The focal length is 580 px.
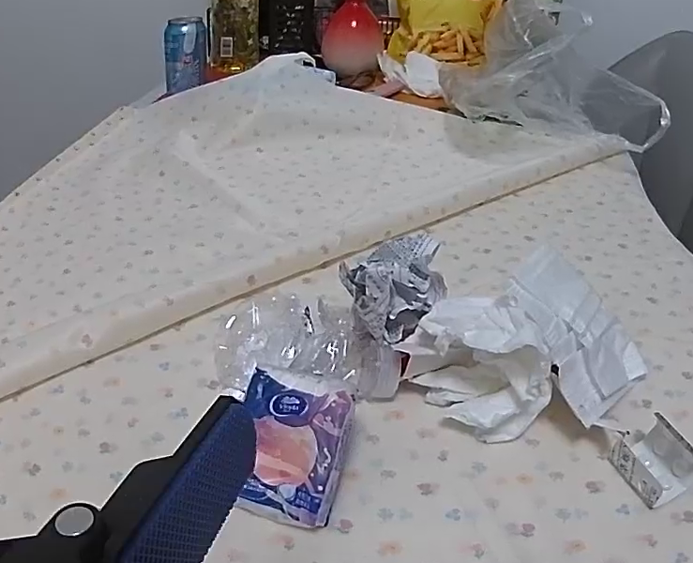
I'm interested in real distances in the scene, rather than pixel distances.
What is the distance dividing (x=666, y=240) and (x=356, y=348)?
354 mm

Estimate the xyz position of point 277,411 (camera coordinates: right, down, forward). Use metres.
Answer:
(-0.036, 0.064, 0.281)

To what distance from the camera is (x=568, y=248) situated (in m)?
0.475

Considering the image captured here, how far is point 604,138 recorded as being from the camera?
0.636 meters

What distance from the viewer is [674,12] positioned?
0.973 meters

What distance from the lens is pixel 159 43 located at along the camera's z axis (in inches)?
46.74

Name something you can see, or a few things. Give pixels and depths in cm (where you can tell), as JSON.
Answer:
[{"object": "crumpled newspaper ball", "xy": [396, 285], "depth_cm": 32.0}, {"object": "blue tissue pack", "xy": [297, 451], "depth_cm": 26.9}, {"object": "clear bag", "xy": [541, 79]}, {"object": "crushed clear plastic bottle", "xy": [297, 343]}, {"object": "small blister pack", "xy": [649, 456], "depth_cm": 28.5}]

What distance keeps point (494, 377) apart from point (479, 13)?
73.7 cm

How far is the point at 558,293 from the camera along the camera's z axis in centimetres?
32.2

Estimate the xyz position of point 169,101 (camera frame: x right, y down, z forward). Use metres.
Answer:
(-0.241, -0.225, 0.706)

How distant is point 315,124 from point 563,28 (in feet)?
0.975

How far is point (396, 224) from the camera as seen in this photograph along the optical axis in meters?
0.480

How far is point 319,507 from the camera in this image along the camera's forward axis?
256 mm

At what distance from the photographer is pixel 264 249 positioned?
0.457 m

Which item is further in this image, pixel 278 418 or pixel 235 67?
pixel 235 67

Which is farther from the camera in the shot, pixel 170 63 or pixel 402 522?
pixel 170 63

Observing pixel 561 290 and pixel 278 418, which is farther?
pixel 561 290

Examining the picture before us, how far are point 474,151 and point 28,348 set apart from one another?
1.692ft
